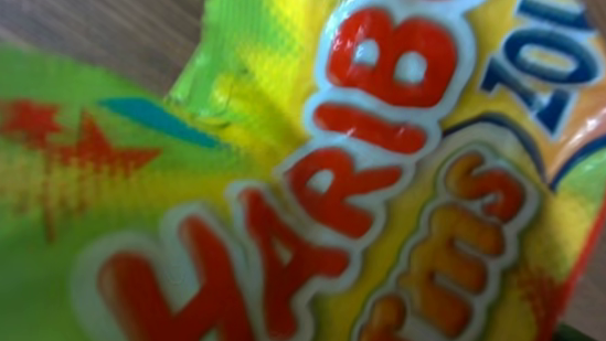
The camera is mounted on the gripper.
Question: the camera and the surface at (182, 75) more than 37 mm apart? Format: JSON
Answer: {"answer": true}

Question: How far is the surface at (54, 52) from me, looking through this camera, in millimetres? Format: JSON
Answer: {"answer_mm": 80}

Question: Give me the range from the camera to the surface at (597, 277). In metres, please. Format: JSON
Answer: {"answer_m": 0.18}

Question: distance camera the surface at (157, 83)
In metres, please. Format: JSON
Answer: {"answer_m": 0.09}

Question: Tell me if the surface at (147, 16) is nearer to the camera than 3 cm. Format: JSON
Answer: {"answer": false}

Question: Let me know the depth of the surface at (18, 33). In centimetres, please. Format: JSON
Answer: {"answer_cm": 8}

